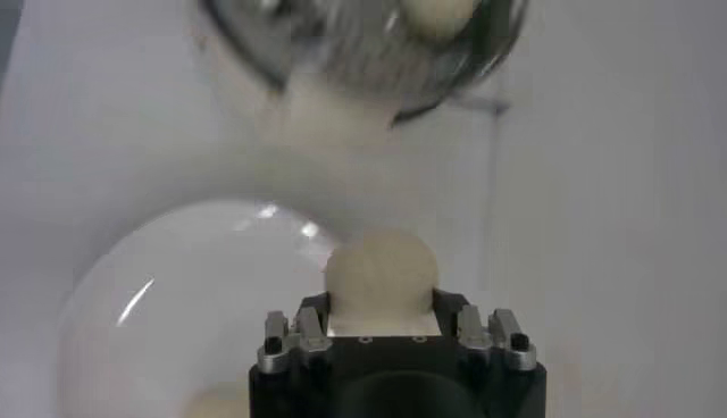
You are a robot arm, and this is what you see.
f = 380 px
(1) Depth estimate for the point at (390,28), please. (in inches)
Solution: 13.8
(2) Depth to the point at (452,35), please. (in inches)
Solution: 14.2
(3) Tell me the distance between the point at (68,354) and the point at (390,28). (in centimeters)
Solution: 42.8
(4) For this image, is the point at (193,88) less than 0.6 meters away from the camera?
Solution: Yep
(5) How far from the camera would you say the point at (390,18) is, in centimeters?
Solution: 35.1
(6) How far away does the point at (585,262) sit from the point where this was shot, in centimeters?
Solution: 43.3
